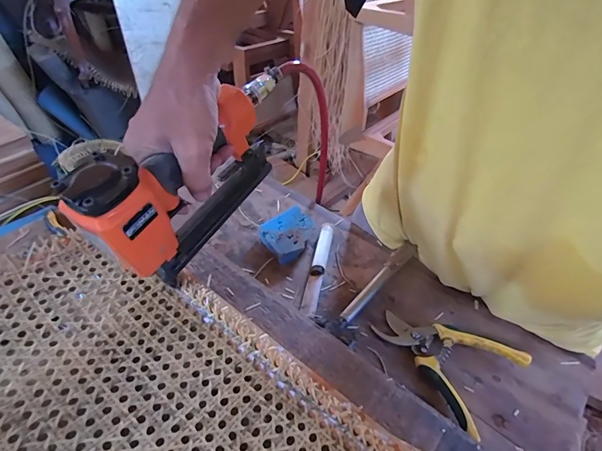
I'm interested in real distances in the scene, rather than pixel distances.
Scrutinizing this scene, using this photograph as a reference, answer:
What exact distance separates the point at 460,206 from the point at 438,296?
0.292m

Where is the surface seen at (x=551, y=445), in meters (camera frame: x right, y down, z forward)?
(0.283, 0.248, 0.412)

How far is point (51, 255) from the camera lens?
1.450ft

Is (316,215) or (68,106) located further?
(68,106)

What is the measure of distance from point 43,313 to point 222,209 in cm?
20.4

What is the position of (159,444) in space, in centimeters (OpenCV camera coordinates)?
(-11.3, 17.6, 31.0)

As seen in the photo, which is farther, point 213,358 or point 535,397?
point 535,397

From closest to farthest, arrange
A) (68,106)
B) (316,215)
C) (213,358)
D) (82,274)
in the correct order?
(213,358)
(82,274)
(316,215)
(68,106)

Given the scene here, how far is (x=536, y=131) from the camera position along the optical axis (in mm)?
205

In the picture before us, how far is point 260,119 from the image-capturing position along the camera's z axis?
2524mm

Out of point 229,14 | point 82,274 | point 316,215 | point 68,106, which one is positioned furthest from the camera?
point 68,106

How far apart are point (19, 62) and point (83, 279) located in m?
2.103

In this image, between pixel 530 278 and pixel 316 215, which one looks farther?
pixel 316 215

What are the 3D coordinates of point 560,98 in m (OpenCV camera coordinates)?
(0.130, -0.064, 0.182)

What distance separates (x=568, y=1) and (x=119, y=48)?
100.04 inches

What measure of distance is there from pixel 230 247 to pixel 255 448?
360 millimetres

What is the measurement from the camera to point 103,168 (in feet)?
1.012

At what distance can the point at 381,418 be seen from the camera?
36.0 centimetres

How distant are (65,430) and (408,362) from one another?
1.216ft

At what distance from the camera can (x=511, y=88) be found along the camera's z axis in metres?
0.198

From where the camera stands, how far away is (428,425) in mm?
356

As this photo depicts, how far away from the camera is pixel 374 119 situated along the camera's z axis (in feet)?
6.661

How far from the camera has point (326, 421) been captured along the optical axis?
0.331 m
